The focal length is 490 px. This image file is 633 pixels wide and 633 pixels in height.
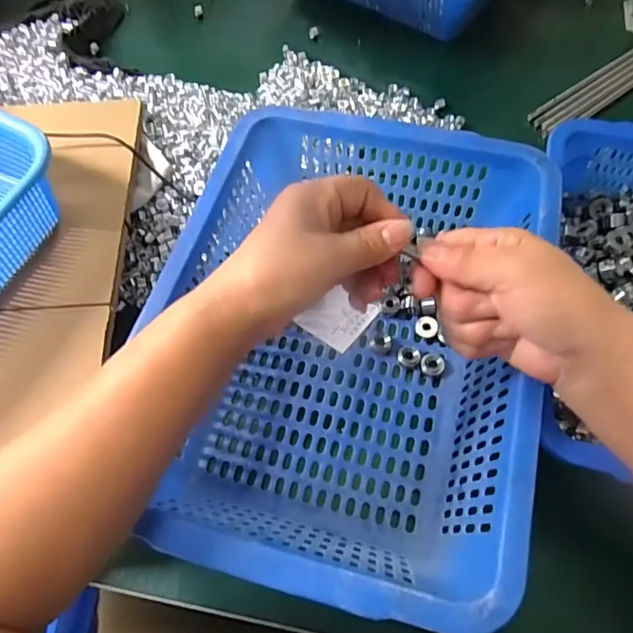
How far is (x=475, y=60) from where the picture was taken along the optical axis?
658mm

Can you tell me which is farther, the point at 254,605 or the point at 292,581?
the point at 254,605

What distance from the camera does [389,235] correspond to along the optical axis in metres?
0.284

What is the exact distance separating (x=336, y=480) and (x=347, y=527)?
0.037 meters

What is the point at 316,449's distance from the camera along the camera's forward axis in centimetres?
40.3

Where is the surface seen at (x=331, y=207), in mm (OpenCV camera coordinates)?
(8, -63, 283)

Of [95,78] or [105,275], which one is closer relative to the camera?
[105,275]

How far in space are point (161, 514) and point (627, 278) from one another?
388mm

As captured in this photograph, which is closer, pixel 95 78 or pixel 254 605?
pixel 254 605

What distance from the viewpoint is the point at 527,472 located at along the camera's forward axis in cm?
28.5

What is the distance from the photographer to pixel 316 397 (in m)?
0.420

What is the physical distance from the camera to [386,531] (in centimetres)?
37.0

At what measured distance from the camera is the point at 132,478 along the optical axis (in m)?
0.253

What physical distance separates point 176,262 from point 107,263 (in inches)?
3.78

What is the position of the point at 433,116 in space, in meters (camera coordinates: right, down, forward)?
(0.135, -0.231, 0.568)

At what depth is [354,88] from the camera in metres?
0.584

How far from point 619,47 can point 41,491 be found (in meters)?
0.789

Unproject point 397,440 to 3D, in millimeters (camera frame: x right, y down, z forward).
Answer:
(68, 103, 406)

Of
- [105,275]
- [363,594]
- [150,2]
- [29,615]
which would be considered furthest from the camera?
[150,2]

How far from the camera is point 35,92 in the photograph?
0.562 meters

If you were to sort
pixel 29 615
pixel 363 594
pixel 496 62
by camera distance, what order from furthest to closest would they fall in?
pixel 496 62 > pixel 363 594 > pixel 29 615

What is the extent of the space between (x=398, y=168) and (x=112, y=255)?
0.859 ft

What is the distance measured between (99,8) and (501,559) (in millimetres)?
760
